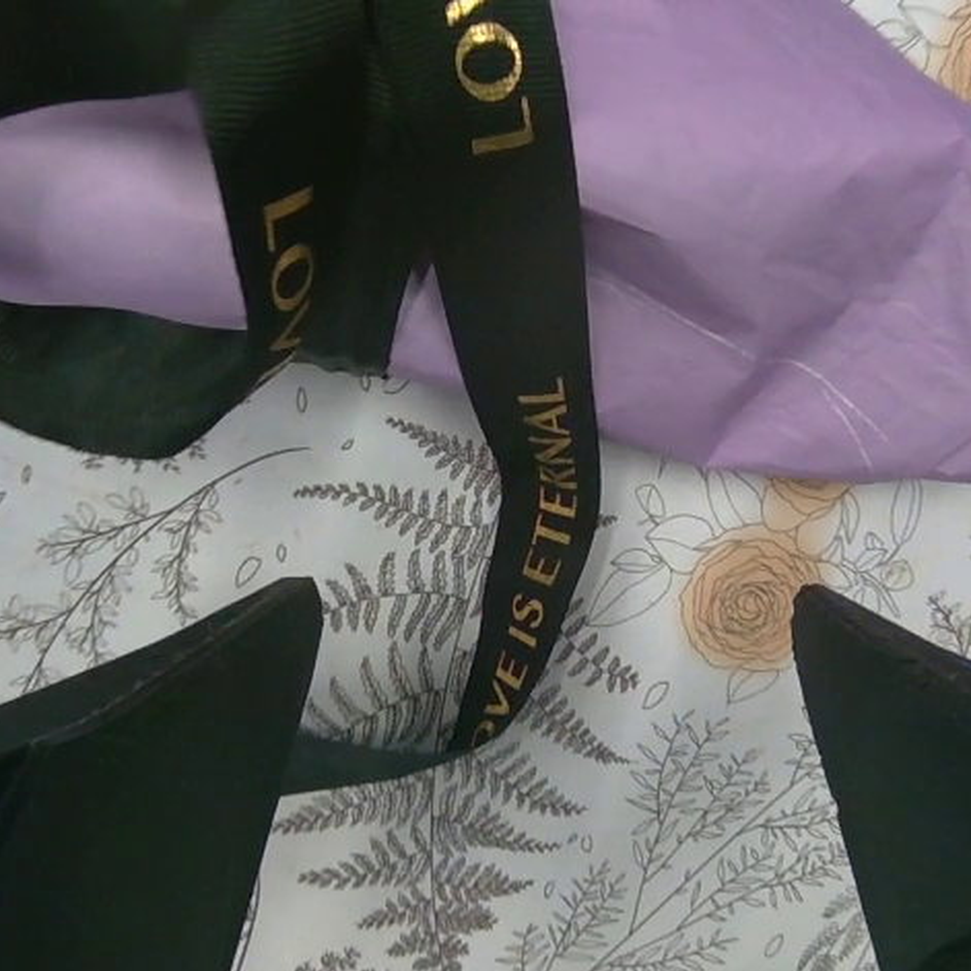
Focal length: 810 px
Tell me how much farther the gripper must advance to line up with the lilac sheet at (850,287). Tell me briefly. 5.3 cm or so.
how much do we shift the wrist sideways to center the fingers on the lilac sheet
Tell me briefly. Looks like 5.8 cm right.
